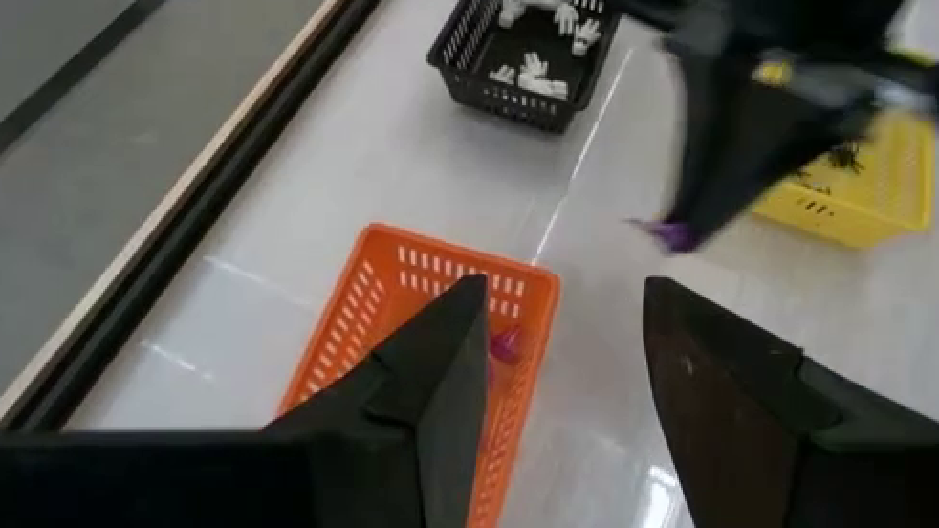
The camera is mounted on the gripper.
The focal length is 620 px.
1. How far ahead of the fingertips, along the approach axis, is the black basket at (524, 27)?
420 mm
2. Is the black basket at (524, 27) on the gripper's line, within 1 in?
Yep
